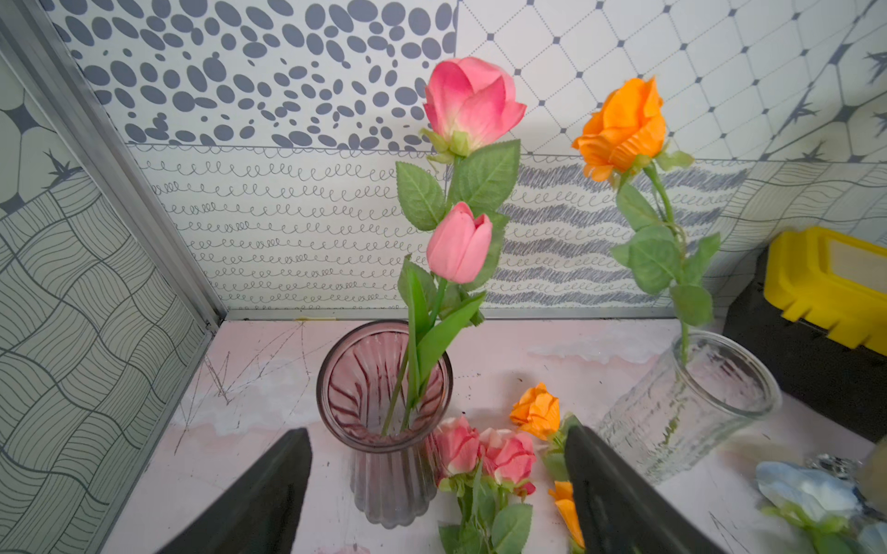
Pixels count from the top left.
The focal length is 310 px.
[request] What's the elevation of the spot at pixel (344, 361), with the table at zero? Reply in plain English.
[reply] It's 8.0 inches up.
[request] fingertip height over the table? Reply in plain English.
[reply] The drop is 12.6 inches.
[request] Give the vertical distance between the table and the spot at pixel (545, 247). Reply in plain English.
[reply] Its height is 4.7 inches.
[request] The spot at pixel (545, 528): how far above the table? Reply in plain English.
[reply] Its height is 0.0 inches.
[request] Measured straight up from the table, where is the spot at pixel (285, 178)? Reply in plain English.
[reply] It's 8.7 inches up.
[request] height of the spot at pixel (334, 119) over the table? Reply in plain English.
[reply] It's 11.5 inches up.
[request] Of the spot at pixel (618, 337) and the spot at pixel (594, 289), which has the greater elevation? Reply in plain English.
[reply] It's the spot at pixel (594, 289).
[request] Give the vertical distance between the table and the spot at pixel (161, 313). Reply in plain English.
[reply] It's 2.0 inches up.
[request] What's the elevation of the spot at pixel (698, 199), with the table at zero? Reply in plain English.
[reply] Its height is 8.1 inches.
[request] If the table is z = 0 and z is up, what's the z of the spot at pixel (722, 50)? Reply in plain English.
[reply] Its height is 14.6 inches.
